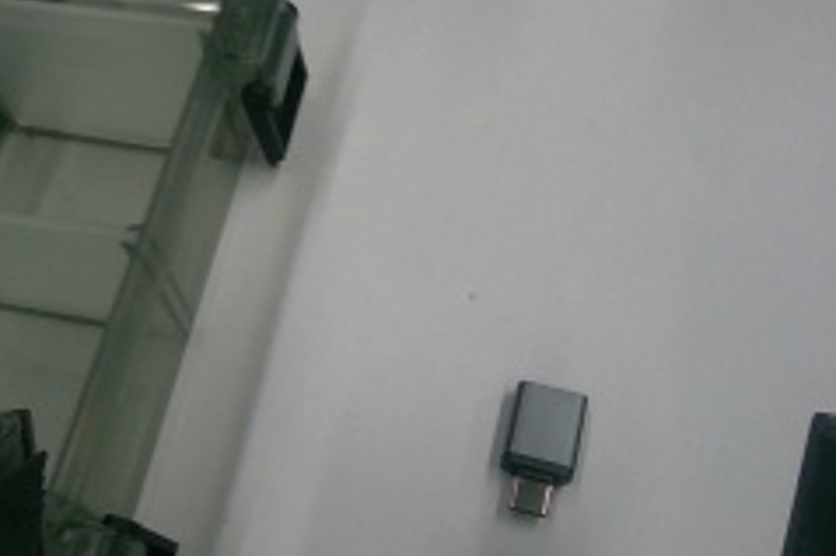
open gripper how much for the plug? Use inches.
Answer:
0.5
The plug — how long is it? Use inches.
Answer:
1.0
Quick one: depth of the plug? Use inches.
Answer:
6.0
